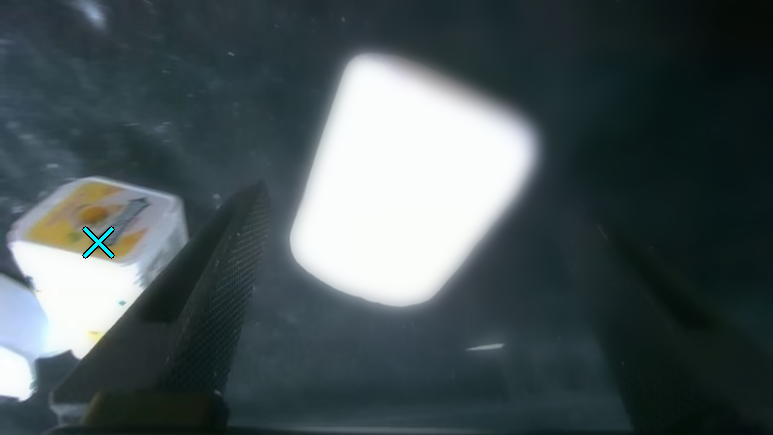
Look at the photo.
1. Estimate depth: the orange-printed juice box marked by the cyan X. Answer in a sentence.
Its depth is about 136 millimetres.
